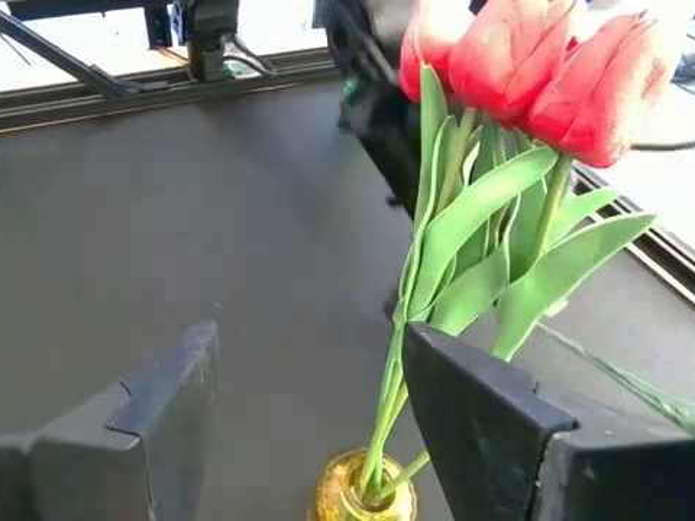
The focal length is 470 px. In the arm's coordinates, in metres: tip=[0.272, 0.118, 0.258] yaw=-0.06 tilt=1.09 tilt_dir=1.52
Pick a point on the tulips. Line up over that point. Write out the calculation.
Tulips: pixel (530, 73)
Going straight down, the gripper lands: below the picture
Offset right in the picture: about 0.063 m
Offset up in the picture: about 0.073 m
Picture right, in the arm's axes = (cos(yaw), sin(yaw)) = (cos(-0.06), sin(-0.06)) = (0.998, -0.060)
Picture up, in the arm's axes = (-sin(yaw), cos(yaw)) = (0.060, 0.998)
Move = offset right * picture right + offset up * picture up = 0.063 * (0.998, -0.060) + 0.073 * (0.060, 0.998) = (0.067, 0.069) m
Goal = tip + move = (0.272, 0.118) + (0.067, 0.069) = (0.339, 0.187) m
Distance to move = sqrt(0.067^2 + 0.069^2) = 0.096 m
Lined up to begin with (within 0.02 m)? 0.096 >= 0.02, so no
